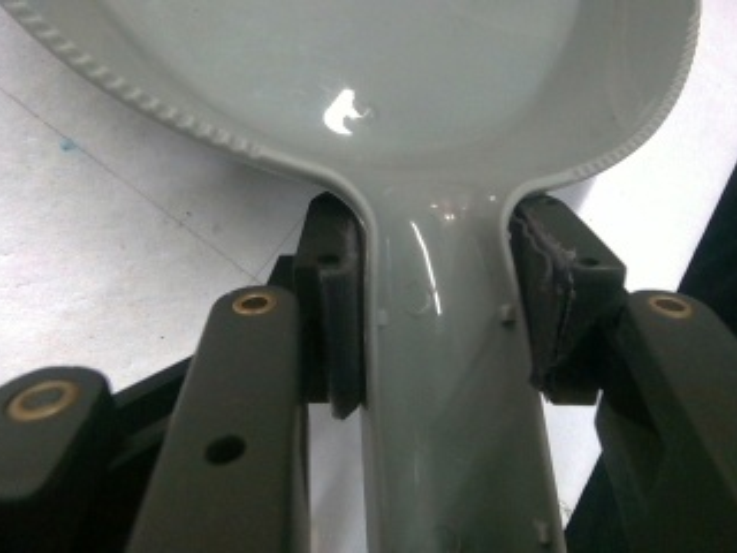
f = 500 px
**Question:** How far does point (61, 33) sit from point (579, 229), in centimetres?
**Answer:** My estimate is 9.2 centimetres.

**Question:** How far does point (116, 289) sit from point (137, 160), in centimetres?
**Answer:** My estimate is 3.1 centimetres.

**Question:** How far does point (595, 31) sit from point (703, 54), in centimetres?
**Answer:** My estimate is 6.6 centimetres.

